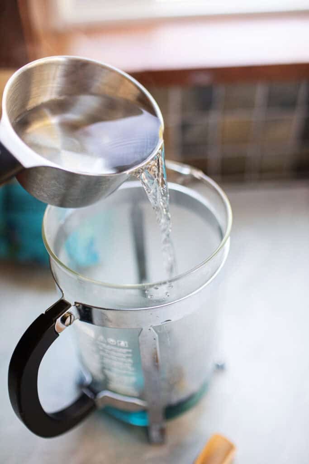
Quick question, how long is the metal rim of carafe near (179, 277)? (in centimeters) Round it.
11 centimeters
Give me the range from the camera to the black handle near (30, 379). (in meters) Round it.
0.43 meters
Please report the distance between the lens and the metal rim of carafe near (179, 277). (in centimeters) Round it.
44 centimeters
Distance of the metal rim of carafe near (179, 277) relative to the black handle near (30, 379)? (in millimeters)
106 millimeters
